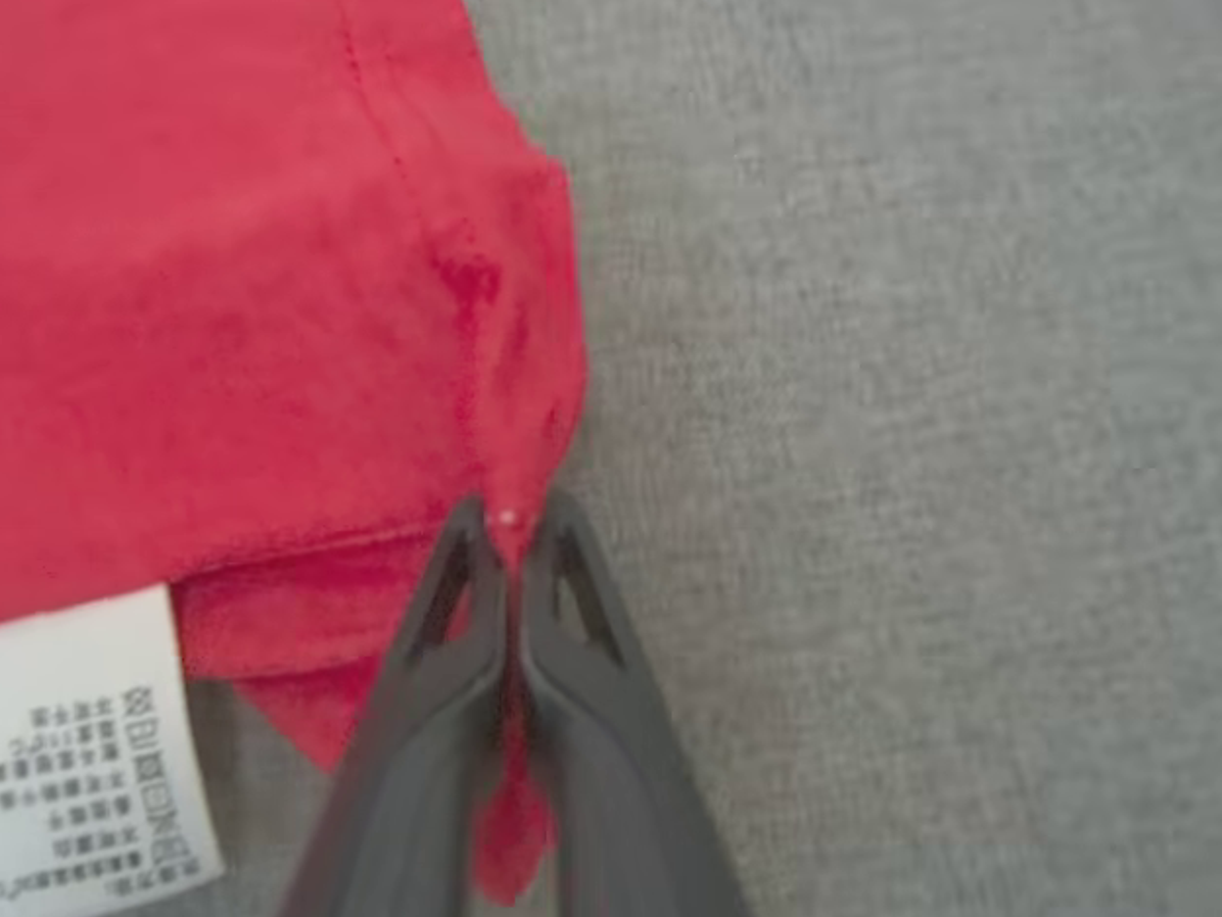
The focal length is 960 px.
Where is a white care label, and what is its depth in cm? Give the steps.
Location: (67, 759)
Endpoints: (35, 623), (97, 916)
Apparent size = √((97 − 35)² + (916 − 623)²) = 299 px
Real size ≈ 3.1 cm
Distance = focal length × real size / apparent size = 960 × 3.1 / 299 = 10.0 cm
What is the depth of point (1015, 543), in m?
0.11
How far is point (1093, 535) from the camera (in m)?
0.11
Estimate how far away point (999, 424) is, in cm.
11.3
